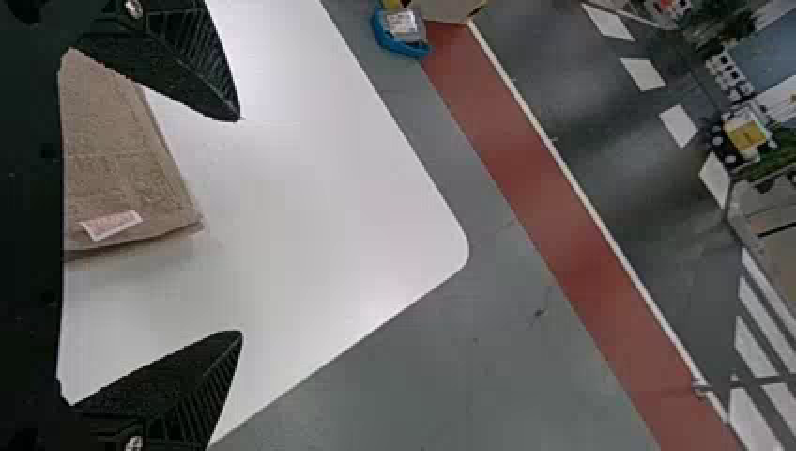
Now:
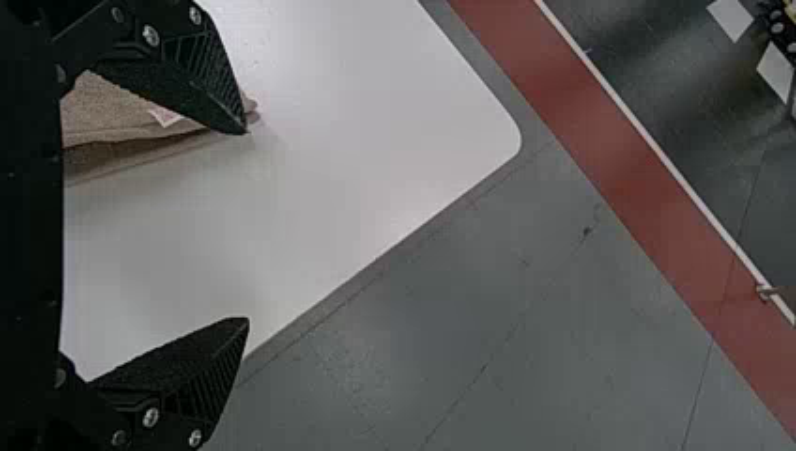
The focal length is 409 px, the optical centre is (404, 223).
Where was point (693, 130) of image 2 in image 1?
[643, 223]
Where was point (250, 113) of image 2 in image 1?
[196, 223]
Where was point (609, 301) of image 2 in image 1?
[553, 386]
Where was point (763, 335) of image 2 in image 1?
[696, 431]
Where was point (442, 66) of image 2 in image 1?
[401, 176]
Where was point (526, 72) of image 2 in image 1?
[495, 152]
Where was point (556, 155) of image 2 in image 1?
[516, 234]
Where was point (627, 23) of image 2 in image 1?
[590, 119]
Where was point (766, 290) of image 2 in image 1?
[702, 386]
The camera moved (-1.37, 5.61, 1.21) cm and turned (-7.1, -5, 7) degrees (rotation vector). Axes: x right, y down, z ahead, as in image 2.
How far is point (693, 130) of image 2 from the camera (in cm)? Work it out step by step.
In image 1: (643, 223)
Lens distortion: small
With the camera's turn undone = (643, 223) rotated by (7.1, 5, -7) degrees = (692, 137)
Parallax in y = 137 − 130 = 7 px, too small to triangulate
Depth ≈ 298.3 cm
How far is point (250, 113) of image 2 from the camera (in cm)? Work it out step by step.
In image 1: (196, 223)
Lens distortion: small
With the camera's turn undone = (196, 223) rotated by (7.1, 5, -7) degrees = (237, 196)
Parallax in y = 196 − 113 = 83 px
Pixels from centre = 196 − 223 = -27 px
Depth = (focal length × move down − pixels from centre × move ahead) ÷ parallax = (409 × 5.61 − (-27) × 1.21) ÷ 83 = (2294.49 − (-32.67)) ÷ 83 = 2327.16 ÷ 83 = 28.0 cm
